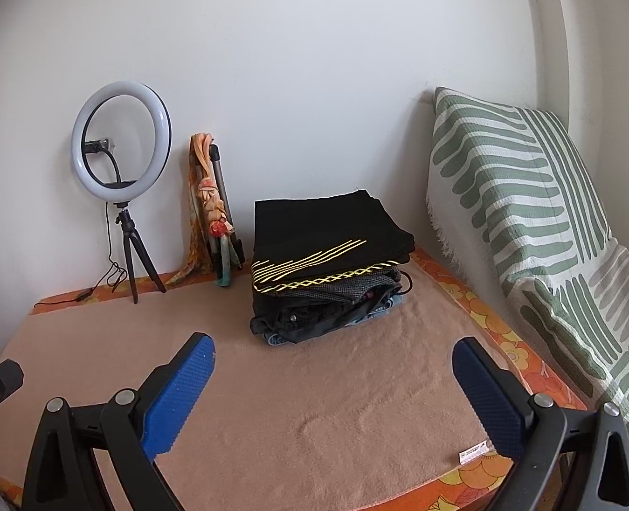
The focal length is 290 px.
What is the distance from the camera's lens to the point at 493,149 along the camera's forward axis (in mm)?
529

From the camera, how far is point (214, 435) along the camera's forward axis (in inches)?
11.76

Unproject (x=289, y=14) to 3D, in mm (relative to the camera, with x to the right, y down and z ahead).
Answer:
(-65, -532, 469)

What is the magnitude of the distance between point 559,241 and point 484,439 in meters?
0.542

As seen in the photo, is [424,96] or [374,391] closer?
[374,391]

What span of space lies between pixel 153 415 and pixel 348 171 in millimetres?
675

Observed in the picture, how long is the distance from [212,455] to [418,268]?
54.7 cm

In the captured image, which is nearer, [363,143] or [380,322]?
[380,322]

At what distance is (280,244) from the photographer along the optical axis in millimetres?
458

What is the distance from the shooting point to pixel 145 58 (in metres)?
0.439

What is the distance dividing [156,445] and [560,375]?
1.885 feet

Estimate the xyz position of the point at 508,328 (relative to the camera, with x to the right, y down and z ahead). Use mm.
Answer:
(343, 131, 417)

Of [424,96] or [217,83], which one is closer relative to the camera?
[217,83]

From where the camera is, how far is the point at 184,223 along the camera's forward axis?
63.9cm

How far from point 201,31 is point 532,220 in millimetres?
836

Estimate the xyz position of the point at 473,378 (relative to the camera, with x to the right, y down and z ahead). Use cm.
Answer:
(5.6, 4.4, 8.5)

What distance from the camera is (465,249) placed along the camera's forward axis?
1.911 feet

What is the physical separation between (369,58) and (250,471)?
2.608 feet

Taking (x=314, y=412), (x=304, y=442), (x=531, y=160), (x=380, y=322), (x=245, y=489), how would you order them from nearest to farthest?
1. (x=245, y=489)
2. (x=304, y=442)
3. (x=314, y=412)
4. (x=380, y=322)
5. (x=531, y=160)

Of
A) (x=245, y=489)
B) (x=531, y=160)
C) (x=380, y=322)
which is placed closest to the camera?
(x=245, y=489)

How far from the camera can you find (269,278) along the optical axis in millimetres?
386

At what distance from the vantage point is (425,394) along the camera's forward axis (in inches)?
13.18

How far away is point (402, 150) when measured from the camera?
26.78 inches
